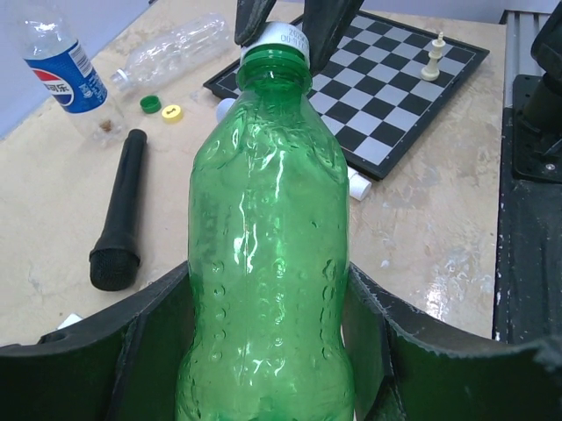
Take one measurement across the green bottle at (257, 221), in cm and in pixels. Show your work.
Actual size ≈ 5.6 cm
Edge pixels: (189, 221), (348, 221)
Size in the image = 348 − 189 = 159 px
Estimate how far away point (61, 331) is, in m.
0.08
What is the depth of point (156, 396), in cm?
9.6
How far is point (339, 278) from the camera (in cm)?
11.5
